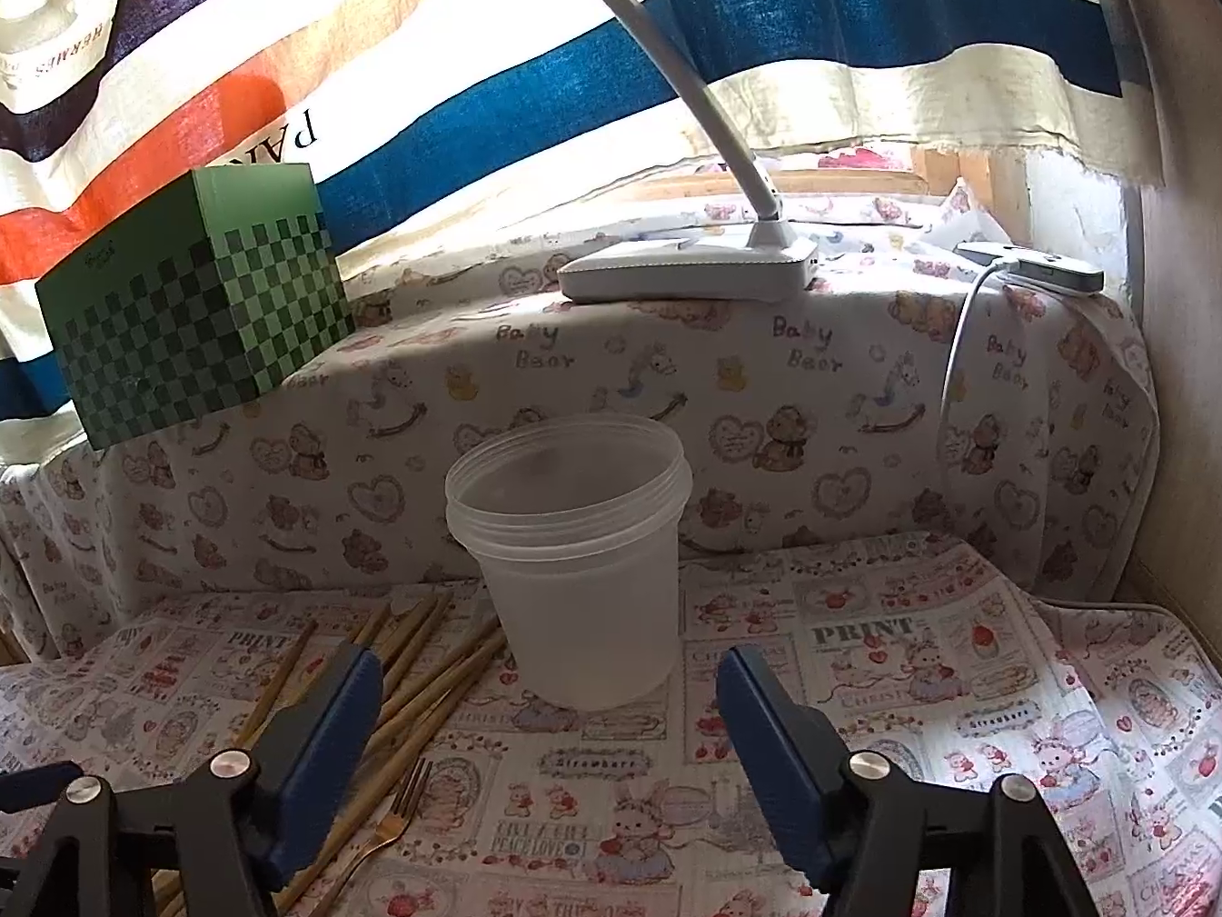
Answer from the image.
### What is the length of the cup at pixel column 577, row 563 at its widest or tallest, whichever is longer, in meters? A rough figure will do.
0.13 m

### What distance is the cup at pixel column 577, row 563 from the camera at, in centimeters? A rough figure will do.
19 cm

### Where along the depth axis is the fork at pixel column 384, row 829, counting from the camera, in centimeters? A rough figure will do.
19 cm

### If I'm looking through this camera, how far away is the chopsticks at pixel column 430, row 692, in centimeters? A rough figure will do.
25 cm

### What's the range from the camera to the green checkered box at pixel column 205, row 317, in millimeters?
242 mm

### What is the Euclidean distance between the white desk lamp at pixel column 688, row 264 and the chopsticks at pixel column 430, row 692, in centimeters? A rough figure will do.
24 cm

